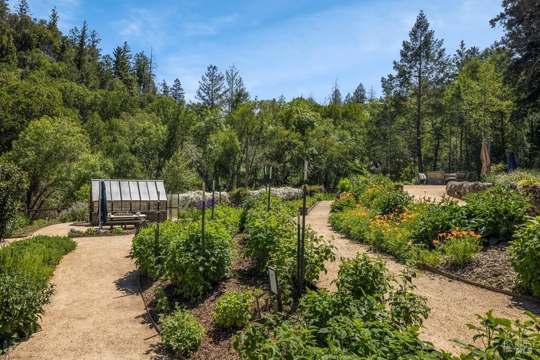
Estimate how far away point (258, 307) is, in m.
4.80
